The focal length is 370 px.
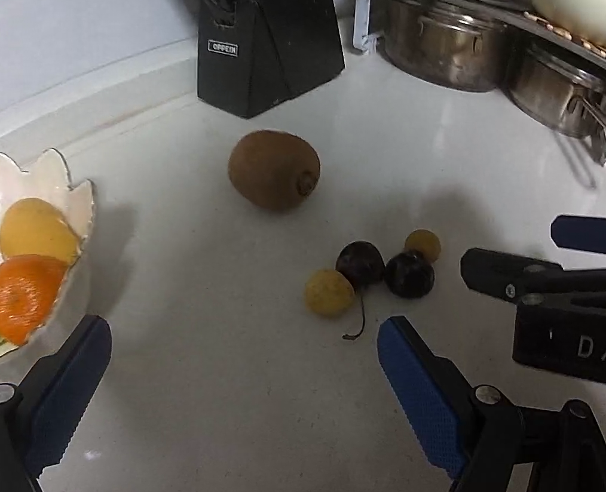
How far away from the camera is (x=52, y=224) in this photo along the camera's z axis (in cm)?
17.5

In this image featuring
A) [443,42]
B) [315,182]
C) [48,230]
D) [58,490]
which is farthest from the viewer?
[443,42]

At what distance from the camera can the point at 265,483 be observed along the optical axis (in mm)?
142

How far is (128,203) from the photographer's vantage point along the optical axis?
25.7cm

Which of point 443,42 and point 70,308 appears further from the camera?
point 443,42

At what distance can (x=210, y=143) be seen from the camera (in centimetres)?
31.6

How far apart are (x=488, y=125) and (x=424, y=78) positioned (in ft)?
0.397

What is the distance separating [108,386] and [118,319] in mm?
43

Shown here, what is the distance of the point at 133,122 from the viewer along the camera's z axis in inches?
13.35

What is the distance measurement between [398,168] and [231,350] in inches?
8.15

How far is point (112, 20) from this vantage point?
0.916ft

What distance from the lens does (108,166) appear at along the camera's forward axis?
288 millimetres

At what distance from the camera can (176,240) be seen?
0.236m

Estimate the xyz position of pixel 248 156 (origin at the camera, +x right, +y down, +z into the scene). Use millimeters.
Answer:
(-35, -59, 234)

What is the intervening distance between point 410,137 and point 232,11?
0.207m

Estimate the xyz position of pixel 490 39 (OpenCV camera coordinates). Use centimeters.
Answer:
(25.4, -25.4, 37.4)

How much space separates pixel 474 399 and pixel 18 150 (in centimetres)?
39.7

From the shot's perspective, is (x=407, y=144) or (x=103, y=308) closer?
(x=103, y=308)

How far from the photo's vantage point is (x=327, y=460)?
0.151m

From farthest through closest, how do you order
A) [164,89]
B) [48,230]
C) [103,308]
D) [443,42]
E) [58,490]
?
[443,42], [164,89], [103,308], [48,230], [58,490]

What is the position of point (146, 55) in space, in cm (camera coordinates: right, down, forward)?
(-16.3, -20.6, 33.1)

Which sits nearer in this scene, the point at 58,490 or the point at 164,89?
the point at 58,490

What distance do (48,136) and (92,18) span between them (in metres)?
0.129
